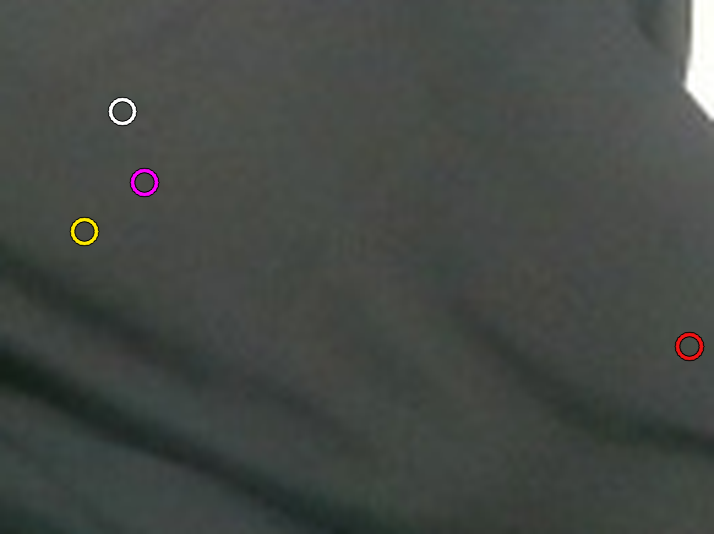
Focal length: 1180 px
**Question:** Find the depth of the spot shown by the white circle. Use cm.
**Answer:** 19.0

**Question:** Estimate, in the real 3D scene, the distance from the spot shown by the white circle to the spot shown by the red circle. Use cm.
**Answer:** 9.4

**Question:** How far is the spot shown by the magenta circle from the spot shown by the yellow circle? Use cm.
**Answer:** 1.4

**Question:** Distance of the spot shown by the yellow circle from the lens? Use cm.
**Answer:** 17.3

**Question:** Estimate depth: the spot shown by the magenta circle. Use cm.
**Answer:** 18.2

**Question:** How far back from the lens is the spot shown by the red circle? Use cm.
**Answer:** 18.0

